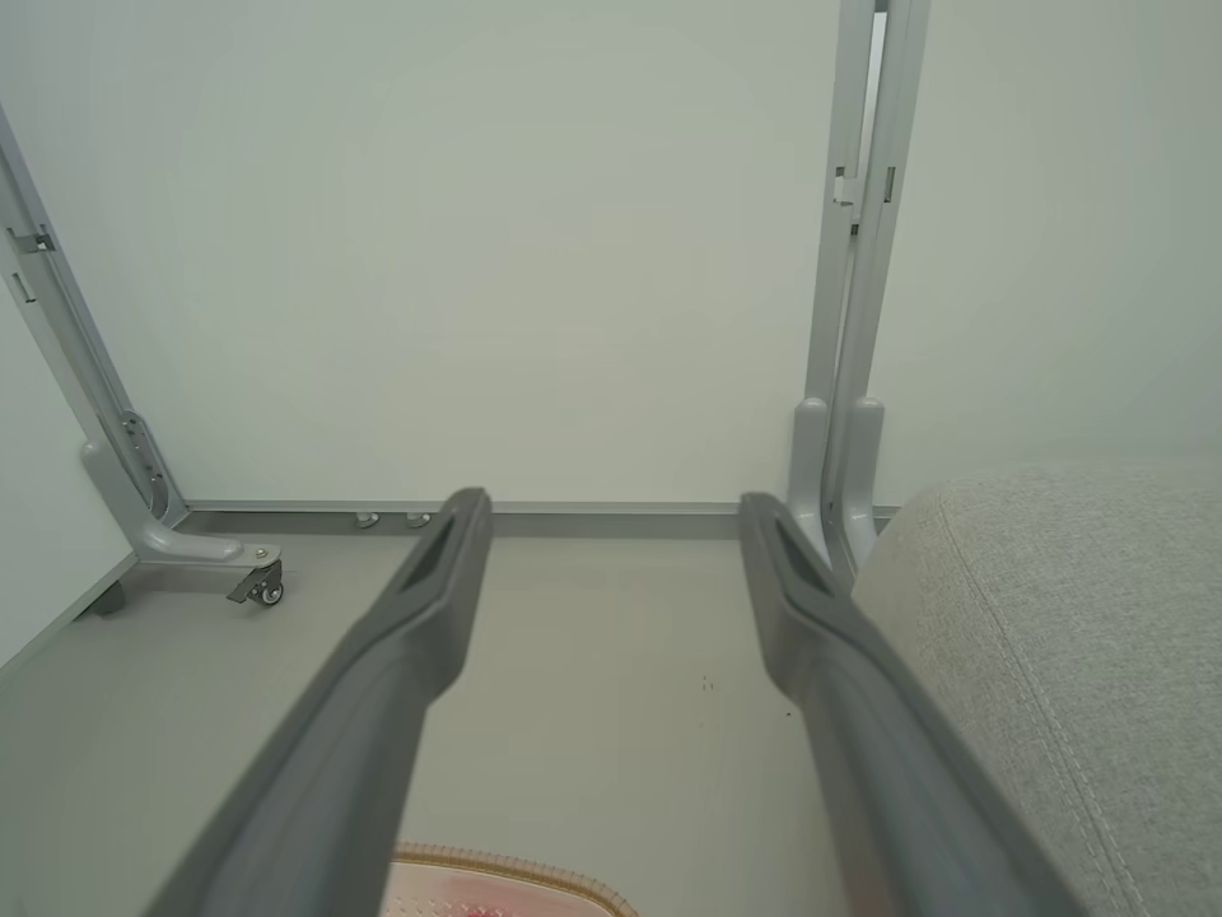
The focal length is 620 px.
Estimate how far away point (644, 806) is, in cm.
58.4
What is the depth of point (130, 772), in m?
0.658
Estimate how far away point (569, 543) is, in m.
0.929
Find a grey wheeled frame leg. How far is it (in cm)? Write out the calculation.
Position in the image: (168, 549)
Edges: (96, 487), (281, 597)
Apparent size = √((281 − 96)² + (597 − 487)²) = 215 px
Actual size ≈ 27.5 cm
Depth = focal length × actual size ÷ apparent size = 620 × 27.5 ÷ 215 = 79.3 cm
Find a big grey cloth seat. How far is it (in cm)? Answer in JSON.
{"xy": [1142, 615], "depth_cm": 29.1}
